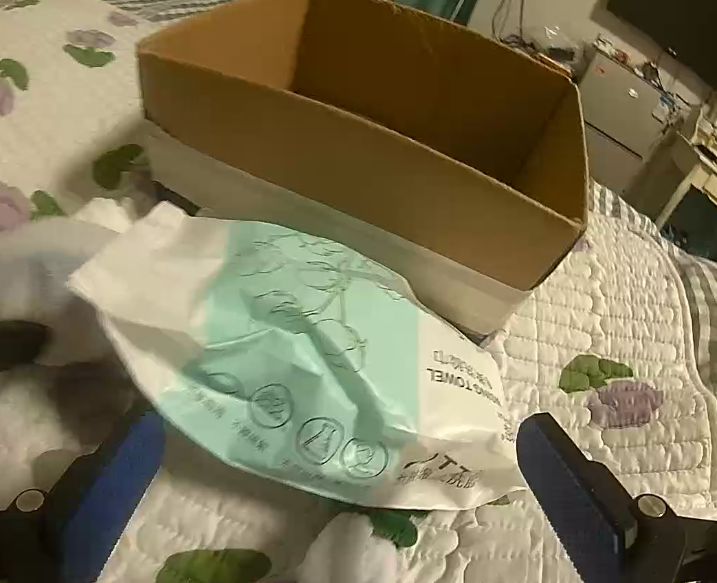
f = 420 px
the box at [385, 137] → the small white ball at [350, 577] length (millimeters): 154
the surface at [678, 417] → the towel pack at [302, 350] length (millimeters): 204
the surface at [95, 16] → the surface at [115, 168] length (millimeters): 231
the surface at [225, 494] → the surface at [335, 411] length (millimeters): 73
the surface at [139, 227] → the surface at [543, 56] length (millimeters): 1706
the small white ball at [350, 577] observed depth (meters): 0.113
